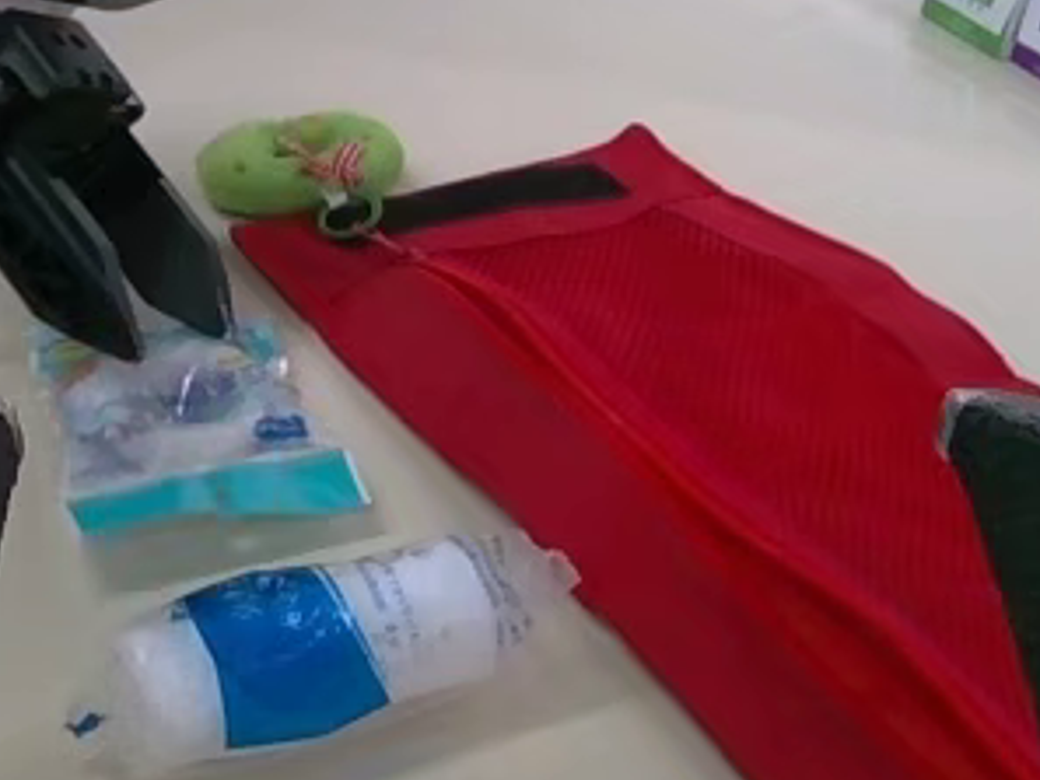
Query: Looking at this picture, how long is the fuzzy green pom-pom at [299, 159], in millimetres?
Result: Approx. 75 mm
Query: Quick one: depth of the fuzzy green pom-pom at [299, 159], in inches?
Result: Approx. 18.4 in
